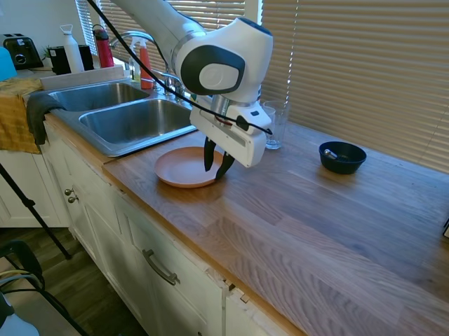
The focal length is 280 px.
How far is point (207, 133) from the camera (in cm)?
62.2
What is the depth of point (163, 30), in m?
0.49
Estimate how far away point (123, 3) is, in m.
0.43
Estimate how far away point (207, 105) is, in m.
0.60
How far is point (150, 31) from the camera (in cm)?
48.3
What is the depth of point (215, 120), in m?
0.60
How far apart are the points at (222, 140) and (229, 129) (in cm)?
3.2
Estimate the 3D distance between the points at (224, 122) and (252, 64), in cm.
13.1
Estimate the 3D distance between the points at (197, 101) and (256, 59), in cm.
18.6
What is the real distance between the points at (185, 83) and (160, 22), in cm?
12.6
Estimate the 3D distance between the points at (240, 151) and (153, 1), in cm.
30.3
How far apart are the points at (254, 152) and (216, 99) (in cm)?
12.7
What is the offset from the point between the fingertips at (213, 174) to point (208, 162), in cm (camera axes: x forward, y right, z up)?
-1.5, -1.3, 2.9
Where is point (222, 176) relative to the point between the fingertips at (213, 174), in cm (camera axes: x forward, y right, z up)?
-3.0, 2.1, -0.3
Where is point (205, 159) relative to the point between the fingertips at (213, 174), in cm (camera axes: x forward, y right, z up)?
-1.3, -2.0, 3.6
